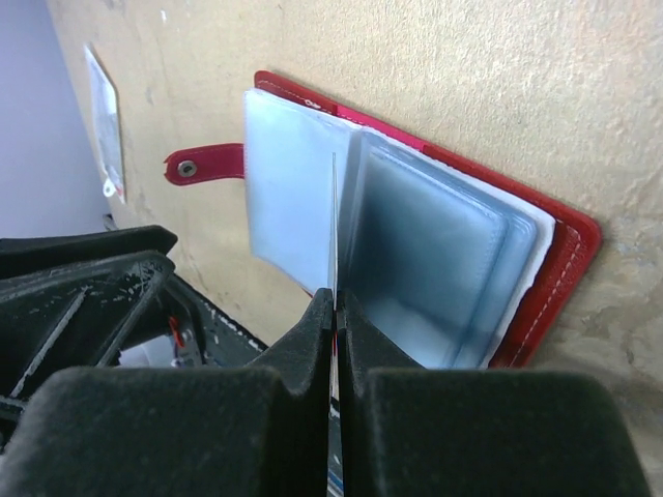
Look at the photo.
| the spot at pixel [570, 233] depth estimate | 10.6 cm |
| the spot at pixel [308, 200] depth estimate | 17.7 cm |
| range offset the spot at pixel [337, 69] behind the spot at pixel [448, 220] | 2.9 cm |
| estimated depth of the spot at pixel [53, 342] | 16.7 cm |
